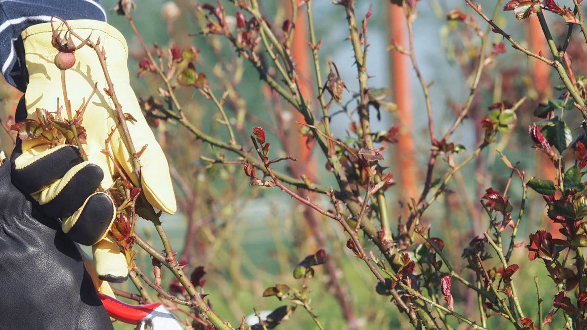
Query: What depth would a depth sensor at the camera report for point (3, 326)? Tell me briefly.
Result: About 0.911 metres from the camera.
Query: From this vantage point, how far off is the yellow leather glove @ (103, 136)? Answer in a sentence.
Result: The yellow leather glove @ (103, 136) sits about 0.944 metres away.
Query: what is distance of the black leather glove @ (29, 290) to the camera
Answer in a sentence.
Result: That's 0.903 metres.
Query: How far away from the viewer does the glove cuff @ (76, 26) sit? Tell me briefly.
Result: Around 0.965 metres.
Query: What's the depth to point (9, 234)? Tell me briefly.
Result: 0.903 metres.
Query: Depth to point (578, 258), please. Answer in a sentence.
Result: Its depth is about 0.889 metres.
Query: What is the direct line distance between the yellow leather glove @ (103, 136) and the black leather glove @ (29, 290)? Tell me briefly.
Result: Straight line: 0.123 metres.
Query: Point (575, 292) — depth? Tell me briefly.
Result: Roughly 0.913 metres from the viewpoint.
